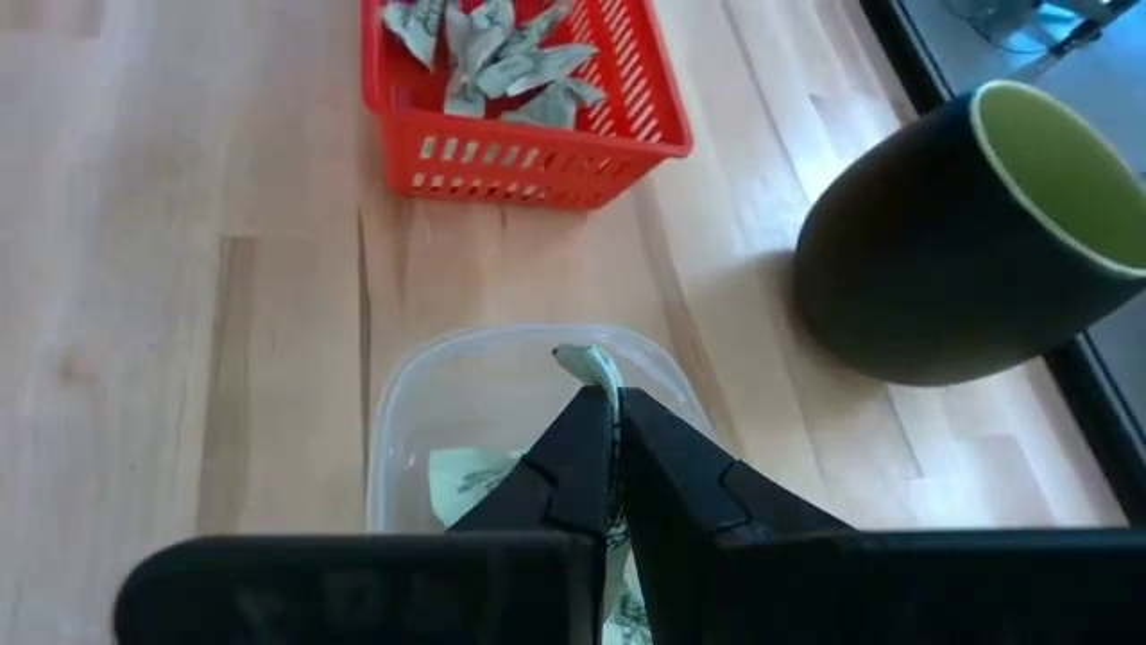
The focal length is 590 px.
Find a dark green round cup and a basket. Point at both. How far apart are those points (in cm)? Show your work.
Dark green round cup: at (973, 244), depth ≈ 18.9 cm
Basket: at (475, 160), depth ≈ 20.2 cm
Gap across the image ≈ 16.7 cm
Depth gap = 20.2 - 18.9 = 1.3 cm
Straight-line distance = √(gap across the image² + depth gap²) = √(16.7² + 1.3²) = 16.8 cm
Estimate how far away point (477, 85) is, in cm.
24.5
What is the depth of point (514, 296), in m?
0.223
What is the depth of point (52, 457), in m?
0.152
